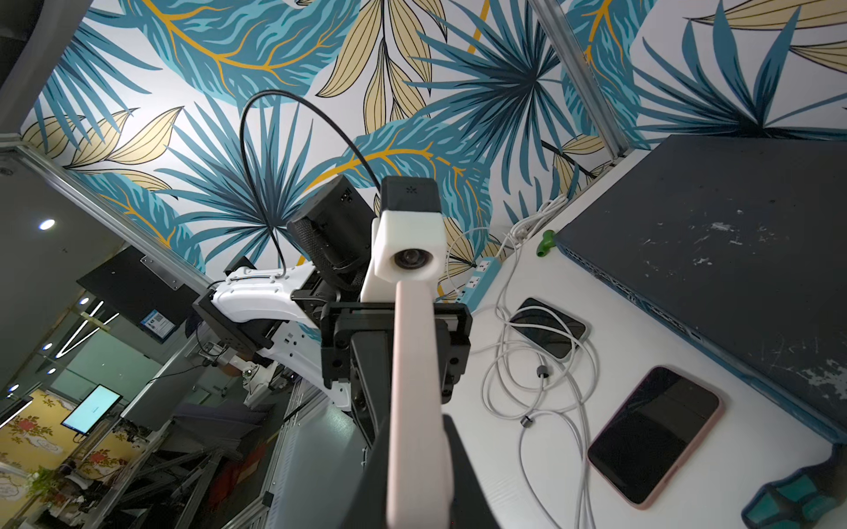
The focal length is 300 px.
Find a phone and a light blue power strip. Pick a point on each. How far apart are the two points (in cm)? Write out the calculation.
Phone: pixel (666, 417), depth ≈ 34.5 cm
Light blue power strip: pixel (474, 289), depth ≈ 73.9 cm
Offset across the image ≈ 17.9 cm
Depth offset = 73.9 - 34.5 = 39.4 cm
Distance = sqrt(offset across the image^2 + depth offset^2) = sqrt(17.9^2 + 39.4^2) = 43.3 cm
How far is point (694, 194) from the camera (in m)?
0.465
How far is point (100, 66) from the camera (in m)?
0.592
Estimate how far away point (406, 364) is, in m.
0.079
